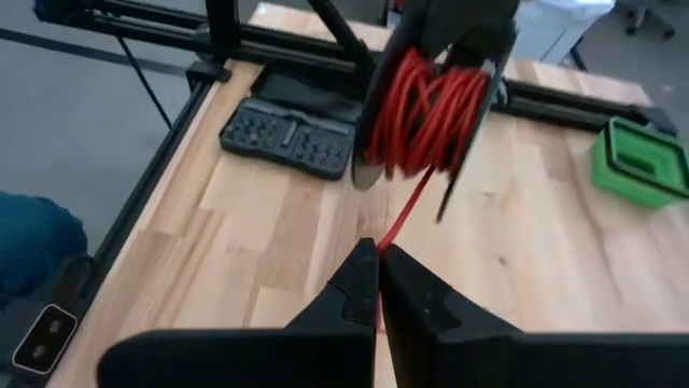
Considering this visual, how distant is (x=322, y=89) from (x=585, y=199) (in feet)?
1.316

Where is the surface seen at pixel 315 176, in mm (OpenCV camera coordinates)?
(-37, -24, 427)

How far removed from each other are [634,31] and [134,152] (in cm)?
349.6

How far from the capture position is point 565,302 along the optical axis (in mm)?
381

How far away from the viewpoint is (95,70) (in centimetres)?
153.7

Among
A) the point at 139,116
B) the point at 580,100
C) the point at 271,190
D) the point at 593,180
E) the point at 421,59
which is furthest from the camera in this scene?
the point at 139,116

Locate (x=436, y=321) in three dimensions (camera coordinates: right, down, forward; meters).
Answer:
(0.016, 0.022, 0.061)

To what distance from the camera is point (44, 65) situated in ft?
4.952

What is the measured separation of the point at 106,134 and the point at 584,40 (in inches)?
118.94

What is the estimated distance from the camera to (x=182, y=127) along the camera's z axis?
17.32 inches

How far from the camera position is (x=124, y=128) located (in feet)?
4.531

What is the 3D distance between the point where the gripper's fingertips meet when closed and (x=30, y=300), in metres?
0.287

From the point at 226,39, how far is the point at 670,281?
0.667 metres

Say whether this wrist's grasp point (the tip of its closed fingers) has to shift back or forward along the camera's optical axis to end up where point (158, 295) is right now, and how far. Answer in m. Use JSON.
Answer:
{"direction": "forward", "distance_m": 0.210}

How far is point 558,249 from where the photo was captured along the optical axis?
42.1cm

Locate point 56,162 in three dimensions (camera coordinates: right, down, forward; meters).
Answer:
(-1.044, -0.122, 1.246)

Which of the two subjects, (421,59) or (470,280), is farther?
(470,280)

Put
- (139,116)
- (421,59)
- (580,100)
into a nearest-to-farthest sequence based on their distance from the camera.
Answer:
(421,59) → (580,100) → (139,116)

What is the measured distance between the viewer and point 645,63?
2424 mm

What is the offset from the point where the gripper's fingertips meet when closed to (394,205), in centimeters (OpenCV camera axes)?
(4.8, -0.7, 31.2)

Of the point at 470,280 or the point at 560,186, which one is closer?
the point at 470,280

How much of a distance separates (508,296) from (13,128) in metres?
1.733

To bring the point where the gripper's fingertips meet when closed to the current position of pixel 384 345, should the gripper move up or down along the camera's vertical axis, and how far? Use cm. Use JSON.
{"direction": "down", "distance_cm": 12.1}

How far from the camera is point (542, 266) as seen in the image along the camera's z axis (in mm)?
403

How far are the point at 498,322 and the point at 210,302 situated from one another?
12.33 inches

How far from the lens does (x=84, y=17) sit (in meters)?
0.511

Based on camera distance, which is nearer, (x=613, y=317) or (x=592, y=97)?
(x=613, y=317)
